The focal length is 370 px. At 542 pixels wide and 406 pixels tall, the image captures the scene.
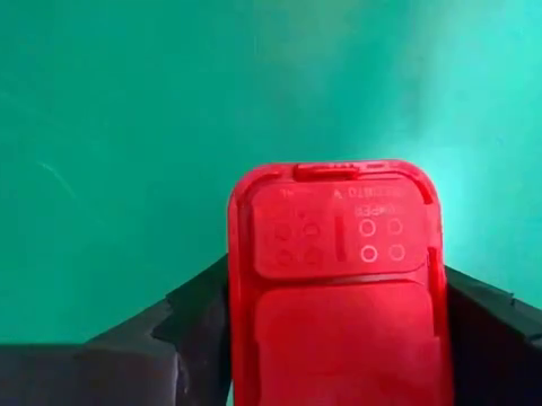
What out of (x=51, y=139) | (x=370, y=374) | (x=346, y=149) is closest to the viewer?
(x=370, y=374)

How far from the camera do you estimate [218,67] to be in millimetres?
219

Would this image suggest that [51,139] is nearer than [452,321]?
No

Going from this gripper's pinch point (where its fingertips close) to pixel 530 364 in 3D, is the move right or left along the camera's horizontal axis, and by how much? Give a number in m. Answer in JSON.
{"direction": "right", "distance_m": 0.025}

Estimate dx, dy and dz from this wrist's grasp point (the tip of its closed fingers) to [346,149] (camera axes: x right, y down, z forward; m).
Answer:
(0.025, -0.049, 0.097)

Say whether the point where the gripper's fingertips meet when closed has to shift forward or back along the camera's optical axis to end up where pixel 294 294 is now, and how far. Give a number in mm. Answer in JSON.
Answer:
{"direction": "back", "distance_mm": 30}

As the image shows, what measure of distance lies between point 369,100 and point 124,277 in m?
0.173

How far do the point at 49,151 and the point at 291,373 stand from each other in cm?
21.4

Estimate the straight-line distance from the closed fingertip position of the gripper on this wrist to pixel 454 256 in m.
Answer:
0.117

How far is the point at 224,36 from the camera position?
0.723 feet

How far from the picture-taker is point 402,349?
0.076 meters

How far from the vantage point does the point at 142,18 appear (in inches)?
8.97

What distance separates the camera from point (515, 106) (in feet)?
0.641

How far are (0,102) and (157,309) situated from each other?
0.232 meters

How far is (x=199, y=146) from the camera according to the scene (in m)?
0.216

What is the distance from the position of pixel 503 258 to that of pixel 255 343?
6.68 inches

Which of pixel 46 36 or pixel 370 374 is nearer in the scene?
pixel 370 374

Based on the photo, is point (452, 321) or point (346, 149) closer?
point (452, 321)

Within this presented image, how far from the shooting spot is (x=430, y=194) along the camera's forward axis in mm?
81

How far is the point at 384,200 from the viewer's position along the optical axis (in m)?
0.080

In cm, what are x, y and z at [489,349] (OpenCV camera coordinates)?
(4.2, 2.8, 6.8)

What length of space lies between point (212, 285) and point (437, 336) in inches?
1.99

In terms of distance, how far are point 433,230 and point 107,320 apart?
0.637 ft

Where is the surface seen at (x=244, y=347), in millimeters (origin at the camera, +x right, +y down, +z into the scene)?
(-6, 31, 79)

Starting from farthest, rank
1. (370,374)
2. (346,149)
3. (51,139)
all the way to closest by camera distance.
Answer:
1. (51,139)
2. (346,149)
3. (370,374)

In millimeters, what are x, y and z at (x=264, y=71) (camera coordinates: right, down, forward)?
(-3, -77, 215)

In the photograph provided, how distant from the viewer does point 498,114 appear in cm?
19.6
